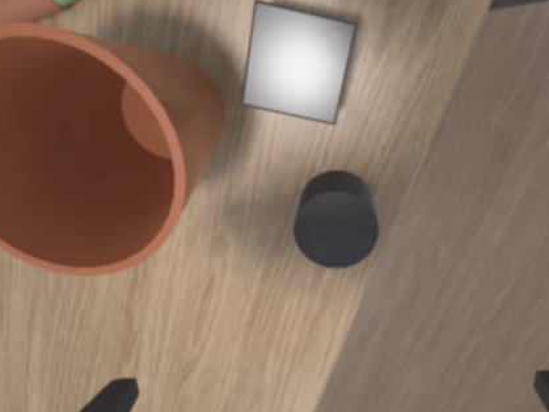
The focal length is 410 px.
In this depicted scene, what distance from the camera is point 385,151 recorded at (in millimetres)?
201

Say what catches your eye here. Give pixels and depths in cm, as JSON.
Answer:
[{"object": "cube", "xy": [296, 62], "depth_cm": 15.6}, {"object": "cup", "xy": [68, 143], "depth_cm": 17.7}, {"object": "cap", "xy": [336, 221], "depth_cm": 18.5}, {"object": "marker", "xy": [16, 3], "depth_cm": 18.6}]

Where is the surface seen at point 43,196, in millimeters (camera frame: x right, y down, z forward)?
(-81, -3, 159)

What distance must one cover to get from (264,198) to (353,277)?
0.221 feet

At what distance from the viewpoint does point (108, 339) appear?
10.68 inches

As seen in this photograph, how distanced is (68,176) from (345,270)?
0.141 meters

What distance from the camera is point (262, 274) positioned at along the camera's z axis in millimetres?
238

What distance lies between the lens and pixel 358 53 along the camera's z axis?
7.32 inches

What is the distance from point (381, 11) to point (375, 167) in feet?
0.234

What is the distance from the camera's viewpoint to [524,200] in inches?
38.47

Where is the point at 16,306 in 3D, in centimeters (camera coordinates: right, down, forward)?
(-15.3, 6.0, 27.0)

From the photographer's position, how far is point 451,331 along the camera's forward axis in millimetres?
1153

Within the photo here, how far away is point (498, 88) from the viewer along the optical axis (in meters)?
0.891

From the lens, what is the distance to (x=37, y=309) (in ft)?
0.882
